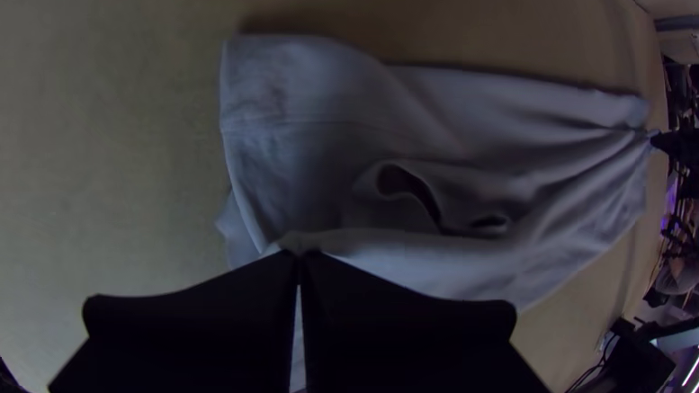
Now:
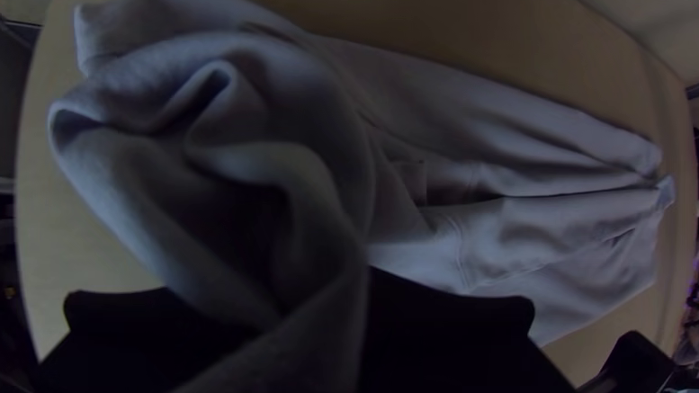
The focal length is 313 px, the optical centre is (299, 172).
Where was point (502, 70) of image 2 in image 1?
[346, 37]
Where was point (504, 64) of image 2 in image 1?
[350, 27]
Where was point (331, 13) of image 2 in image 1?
[115, 31]
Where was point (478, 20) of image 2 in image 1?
out of view
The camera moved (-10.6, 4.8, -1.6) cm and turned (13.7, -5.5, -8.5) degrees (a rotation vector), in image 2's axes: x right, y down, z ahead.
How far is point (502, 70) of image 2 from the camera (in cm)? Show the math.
In image 1: (346, 37)
Lens distortion: too large to triangulate
Depth by eye ≈ 19.7 cm
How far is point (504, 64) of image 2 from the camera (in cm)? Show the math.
In image 1: (350, 27)
Lens distortion: too large to triangulate
Depth by eye ≈ 19.8 cm
